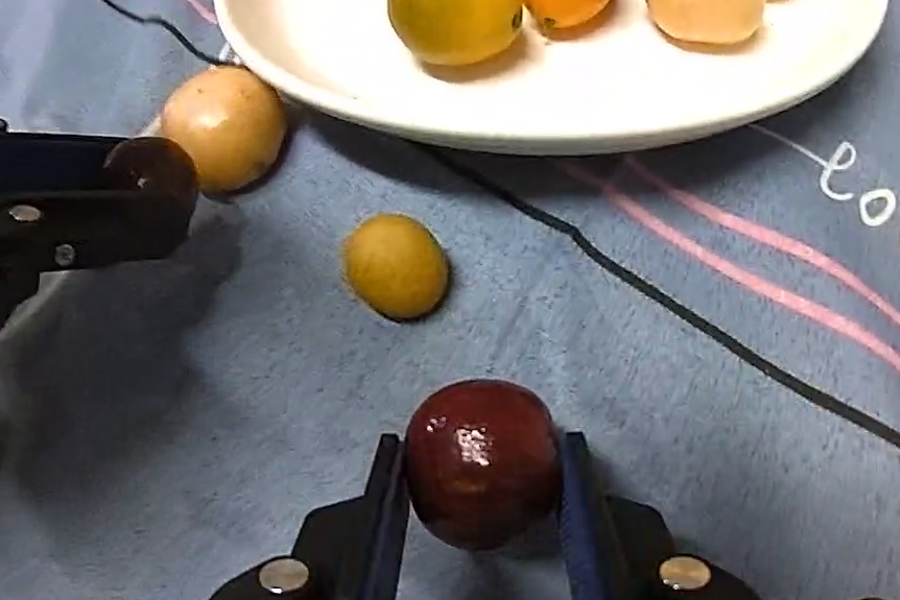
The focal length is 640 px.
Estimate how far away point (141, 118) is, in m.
0.222
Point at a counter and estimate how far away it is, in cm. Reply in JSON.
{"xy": [809, 446], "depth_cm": 13.7}
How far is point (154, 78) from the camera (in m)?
0.231
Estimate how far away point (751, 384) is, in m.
0.147
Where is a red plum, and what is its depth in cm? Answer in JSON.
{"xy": [482, 461], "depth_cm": 10.6}
